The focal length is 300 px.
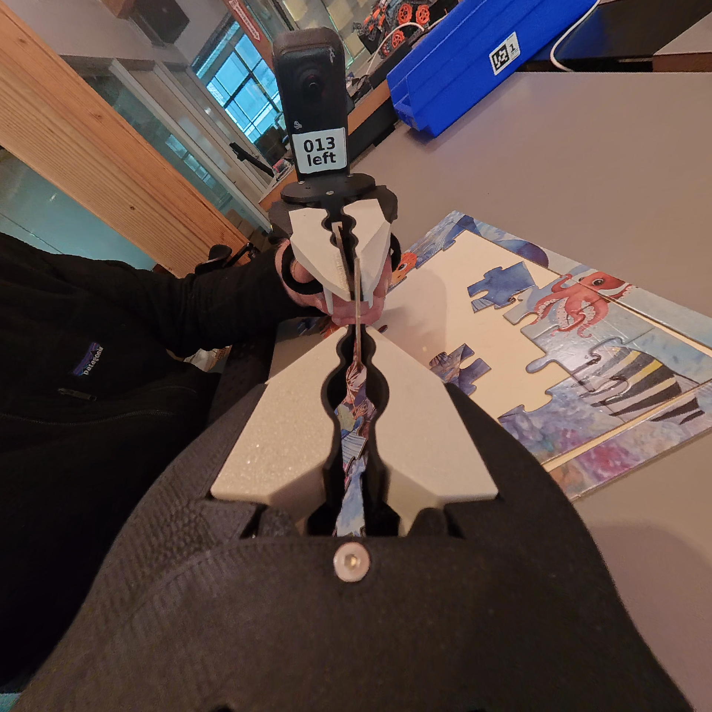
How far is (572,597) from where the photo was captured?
0.049 metres

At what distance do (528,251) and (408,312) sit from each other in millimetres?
112

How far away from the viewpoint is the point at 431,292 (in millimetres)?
294

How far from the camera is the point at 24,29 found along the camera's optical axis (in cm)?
61.8

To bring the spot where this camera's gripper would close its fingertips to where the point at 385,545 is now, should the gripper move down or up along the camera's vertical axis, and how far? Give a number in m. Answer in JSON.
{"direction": "down", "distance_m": 0.048}

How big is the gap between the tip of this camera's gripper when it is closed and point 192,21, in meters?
6.825

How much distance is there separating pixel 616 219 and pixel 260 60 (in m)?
6.603

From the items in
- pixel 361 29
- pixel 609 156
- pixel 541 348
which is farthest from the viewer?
pixel 361 29

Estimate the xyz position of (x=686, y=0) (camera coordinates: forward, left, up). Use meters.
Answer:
(0.307, -0.340, 0.366)

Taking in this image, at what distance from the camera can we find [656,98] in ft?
0.835

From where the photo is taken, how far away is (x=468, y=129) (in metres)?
0.467

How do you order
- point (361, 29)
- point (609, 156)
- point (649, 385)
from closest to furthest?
1. point (649, 385)
2. point (609, 156)
3. point (361, 29)

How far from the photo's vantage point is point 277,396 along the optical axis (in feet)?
0.293

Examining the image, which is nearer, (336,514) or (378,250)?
(378,250)

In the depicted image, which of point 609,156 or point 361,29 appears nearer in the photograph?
point 609,156

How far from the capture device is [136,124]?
11.745 feet

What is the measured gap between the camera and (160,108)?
11.769 feet

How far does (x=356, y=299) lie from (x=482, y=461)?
3.55 inches

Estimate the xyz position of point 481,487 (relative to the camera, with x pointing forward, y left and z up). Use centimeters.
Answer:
(6.5, -2.7, -2.9)

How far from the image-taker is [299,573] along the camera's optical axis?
0.048 m

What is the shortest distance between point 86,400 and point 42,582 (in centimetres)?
15.7

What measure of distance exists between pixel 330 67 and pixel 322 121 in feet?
0.098

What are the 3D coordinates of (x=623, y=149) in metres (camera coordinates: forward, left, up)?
(0.245, -0.220, 0.170)

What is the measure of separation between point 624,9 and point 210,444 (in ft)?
2.176

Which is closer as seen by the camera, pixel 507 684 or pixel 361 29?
pixel 507 684

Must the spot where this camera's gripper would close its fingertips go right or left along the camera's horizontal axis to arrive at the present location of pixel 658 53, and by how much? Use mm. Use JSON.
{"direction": "right", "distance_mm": 289}

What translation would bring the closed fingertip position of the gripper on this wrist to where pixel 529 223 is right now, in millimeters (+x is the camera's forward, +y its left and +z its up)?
(112, -153, 102)
